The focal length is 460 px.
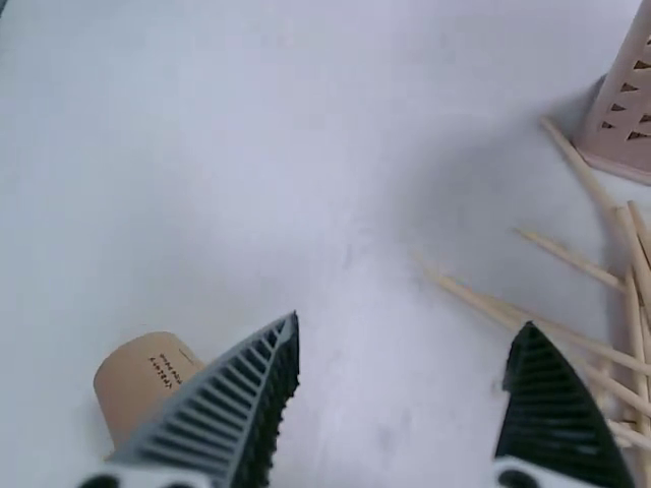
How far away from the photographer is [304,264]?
0.29 meters

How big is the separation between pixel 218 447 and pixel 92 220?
1.005 ft

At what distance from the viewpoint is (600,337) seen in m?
0.24

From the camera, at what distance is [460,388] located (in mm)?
242

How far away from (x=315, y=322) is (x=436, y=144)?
0.14 meters

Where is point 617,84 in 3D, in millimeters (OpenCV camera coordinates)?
(141, -77, 221)

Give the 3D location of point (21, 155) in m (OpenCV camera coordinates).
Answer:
(-0.253, -0.075, 0.384)

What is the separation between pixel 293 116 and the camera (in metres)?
0.34

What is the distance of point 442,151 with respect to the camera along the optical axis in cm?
29.8

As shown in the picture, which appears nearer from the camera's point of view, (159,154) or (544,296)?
(544,296)

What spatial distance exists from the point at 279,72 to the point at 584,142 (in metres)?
0.22

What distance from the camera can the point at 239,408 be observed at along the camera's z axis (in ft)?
0.31

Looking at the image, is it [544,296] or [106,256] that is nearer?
[544,296]

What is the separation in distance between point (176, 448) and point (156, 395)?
0.457ft

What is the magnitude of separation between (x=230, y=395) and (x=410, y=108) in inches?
10.43

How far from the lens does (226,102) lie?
0.35 meters

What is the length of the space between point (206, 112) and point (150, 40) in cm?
10.5

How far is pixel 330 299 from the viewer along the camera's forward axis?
0.909 feet

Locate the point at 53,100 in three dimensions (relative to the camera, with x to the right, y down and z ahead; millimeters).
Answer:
(-235, -125, 399)

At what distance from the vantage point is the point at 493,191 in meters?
0.28
